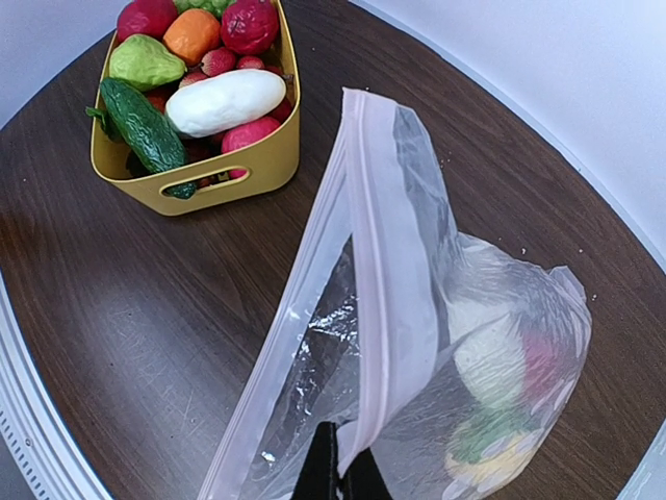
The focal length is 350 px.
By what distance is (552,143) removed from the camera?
0.412m

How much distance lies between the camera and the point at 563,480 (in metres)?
0.279

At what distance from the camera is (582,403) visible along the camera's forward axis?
30.6 cm

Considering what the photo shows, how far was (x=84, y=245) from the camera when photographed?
1.195ft

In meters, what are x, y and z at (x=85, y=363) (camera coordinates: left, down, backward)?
(0.291, 0.132, -0.320)

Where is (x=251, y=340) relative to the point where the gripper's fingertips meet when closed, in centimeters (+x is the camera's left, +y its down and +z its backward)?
(8.7, 3.6, -24.1)

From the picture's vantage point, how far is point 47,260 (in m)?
0.357

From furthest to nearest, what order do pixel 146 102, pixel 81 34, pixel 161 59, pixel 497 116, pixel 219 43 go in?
1. pixel 81 34
2. pixel 497 116
3. pixel 219 43
4. pixel 161 59
5. pixel 146 102

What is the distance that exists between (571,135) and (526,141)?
3.02 inches

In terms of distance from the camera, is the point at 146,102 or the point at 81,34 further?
the point at 81,34

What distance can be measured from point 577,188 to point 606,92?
133 mm

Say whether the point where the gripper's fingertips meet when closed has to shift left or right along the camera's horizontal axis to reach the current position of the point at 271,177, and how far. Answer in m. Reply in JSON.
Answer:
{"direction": "left", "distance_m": 0.068}

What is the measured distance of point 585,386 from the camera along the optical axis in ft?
1.021

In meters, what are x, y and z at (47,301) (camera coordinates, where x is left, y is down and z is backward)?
(0.371, 0.068, -0.341)

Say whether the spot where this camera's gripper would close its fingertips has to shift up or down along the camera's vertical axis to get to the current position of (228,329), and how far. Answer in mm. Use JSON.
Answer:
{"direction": "down", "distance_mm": 27}

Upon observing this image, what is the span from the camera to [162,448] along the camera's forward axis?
29.5 centimetres

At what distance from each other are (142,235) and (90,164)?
0.162 metres

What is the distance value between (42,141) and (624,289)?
0.888 metres

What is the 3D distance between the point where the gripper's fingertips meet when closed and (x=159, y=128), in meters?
0.300

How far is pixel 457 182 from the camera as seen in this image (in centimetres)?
38.7

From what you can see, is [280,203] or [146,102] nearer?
[146,102]

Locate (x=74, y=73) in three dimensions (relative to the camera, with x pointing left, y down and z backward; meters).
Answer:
(0.486, -0.321, -0.468)

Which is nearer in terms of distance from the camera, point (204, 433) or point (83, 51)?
point (204, 433)

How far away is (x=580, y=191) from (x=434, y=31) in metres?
0.318

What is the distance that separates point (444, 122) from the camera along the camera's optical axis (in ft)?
1.356

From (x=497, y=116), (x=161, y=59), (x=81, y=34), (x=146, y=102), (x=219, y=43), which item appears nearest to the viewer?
(x=146, y=102)

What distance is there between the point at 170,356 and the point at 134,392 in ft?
0.202
